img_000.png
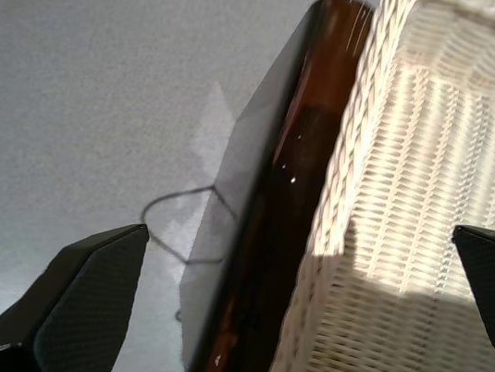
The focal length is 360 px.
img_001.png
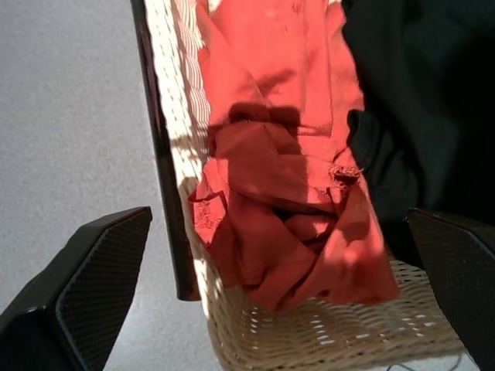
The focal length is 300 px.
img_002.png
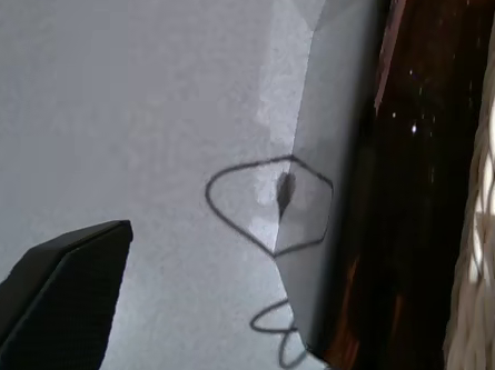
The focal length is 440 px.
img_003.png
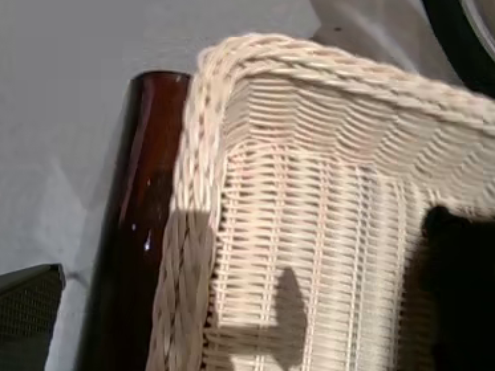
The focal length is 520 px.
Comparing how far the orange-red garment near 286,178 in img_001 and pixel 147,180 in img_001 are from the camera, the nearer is the orange-red garment near 286,178 in img_001.
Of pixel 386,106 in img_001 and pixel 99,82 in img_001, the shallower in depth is pixel 386,106 in img_001.
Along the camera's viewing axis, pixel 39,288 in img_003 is 9.8 cm out.
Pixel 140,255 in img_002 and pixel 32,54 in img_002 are 28.5 cm apart.
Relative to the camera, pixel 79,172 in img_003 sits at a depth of 56.5 cm.
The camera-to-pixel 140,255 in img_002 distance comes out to 52.9 cm.
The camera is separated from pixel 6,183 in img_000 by 53.6 cm.
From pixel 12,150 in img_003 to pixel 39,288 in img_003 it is 51.2 cm.
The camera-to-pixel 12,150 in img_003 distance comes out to 55.9 cm.
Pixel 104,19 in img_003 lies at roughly 62.1 cm from the camera.
